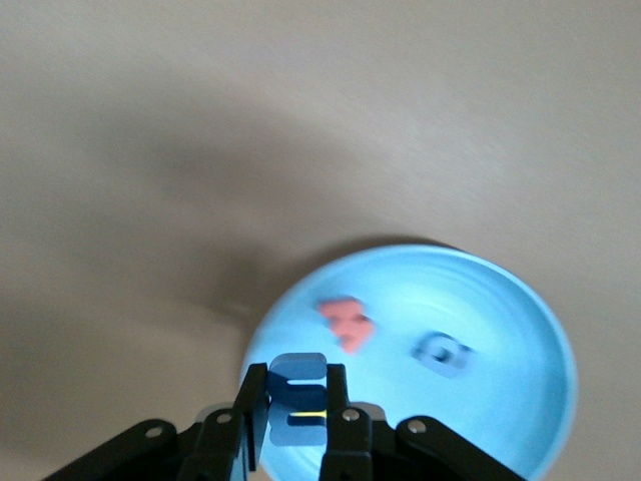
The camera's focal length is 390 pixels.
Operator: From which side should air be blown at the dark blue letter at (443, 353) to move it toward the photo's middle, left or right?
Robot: Right
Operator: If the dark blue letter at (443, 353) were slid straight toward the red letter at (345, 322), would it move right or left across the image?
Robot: Left
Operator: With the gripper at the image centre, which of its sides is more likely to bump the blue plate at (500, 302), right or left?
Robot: Right
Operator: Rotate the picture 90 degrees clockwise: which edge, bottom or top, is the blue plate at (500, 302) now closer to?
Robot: Bottom
